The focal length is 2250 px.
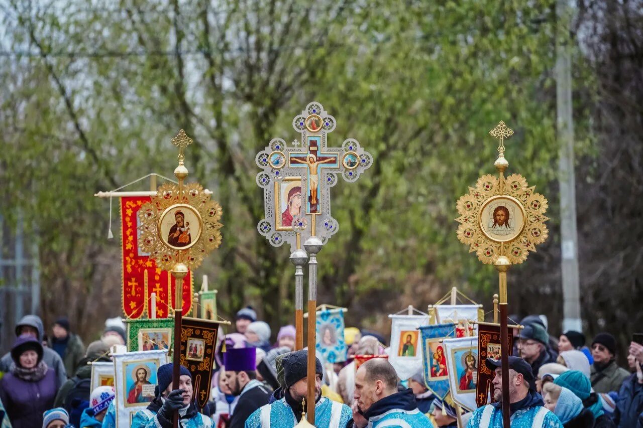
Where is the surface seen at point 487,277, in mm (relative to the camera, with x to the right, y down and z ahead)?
(2824, 1080, 38375)

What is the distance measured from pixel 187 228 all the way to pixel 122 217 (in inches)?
194

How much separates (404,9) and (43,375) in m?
13.4

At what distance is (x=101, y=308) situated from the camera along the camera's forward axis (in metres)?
62.2

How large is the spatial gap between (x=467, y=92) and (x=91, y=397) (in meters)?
17.9

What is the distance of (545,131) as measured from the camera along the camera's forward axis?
1359 inches

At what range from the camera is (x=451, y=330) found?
18594 mm

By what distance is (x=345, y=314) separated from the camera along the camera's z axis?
2281 inches

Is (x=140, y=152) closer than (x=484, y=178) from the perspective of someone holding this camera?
No

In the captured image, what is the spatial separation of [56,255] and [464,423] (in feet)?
90.4

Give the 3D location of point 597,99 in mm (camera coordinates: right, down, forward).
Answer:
(4556, -1894, 37187)

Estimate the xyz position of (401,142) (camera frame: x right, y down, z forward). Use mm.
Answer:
(1304, -1169, 36594)

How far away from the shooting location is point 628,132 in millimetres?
42656

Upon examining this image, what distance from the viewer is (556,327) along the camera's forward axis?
1946 inches

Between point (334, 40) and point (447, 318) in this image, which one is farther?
point (334, 40)

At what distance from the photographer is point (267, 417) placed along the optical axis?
14.9m

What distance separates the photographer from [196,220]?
623 inches

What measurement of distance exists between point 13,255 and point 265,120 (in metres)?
17.4

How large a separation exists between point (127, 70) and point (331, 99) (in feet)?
10.4

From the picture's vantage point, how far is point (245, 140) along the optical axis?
35500mm

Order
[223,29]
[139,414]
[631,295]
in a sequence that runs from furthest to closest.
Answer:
[631,295], [223,29], [139,414]

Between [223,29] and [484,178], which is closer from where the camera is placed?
[484,178]

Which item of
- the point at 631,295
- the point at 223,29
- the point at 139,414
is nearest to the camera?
the point at 139,414
